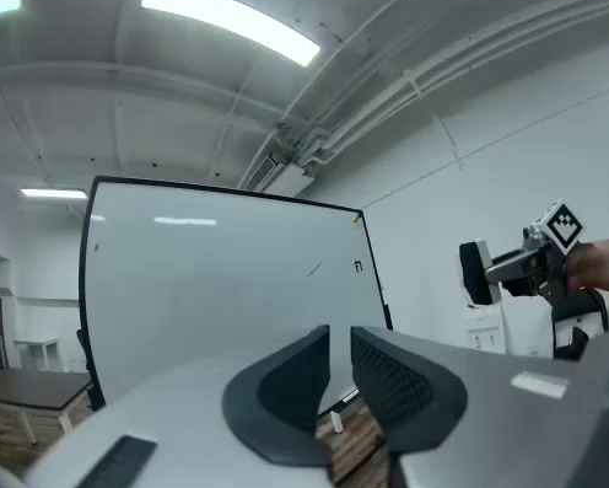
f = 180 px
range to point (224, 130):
2.43 meters
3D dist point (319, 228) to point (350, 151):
2.11 meters
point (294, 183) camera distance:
2.87 meters
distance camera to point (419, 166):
1.62 meters
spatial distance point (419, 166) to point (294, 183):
1.85 meters
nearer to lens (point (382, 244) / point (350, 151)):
point (382, 244)
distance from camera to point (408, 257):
1.74 meters
